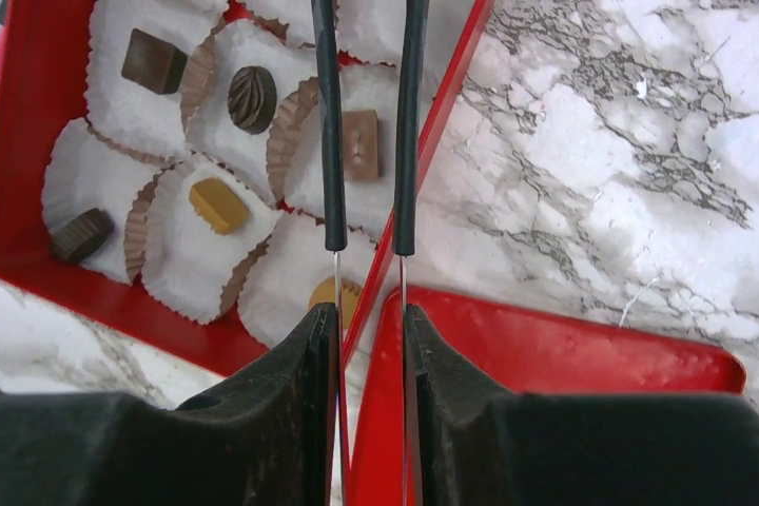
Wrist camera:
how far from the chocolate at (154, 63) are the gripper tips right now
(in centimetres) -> Estimated at 19.2 centimetres.
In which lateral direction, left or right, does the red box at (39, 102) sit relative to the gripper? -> Confirmed: left.
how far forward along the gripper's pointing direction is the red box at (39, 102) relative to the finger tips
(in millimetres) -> Looks like 127 millimetres.
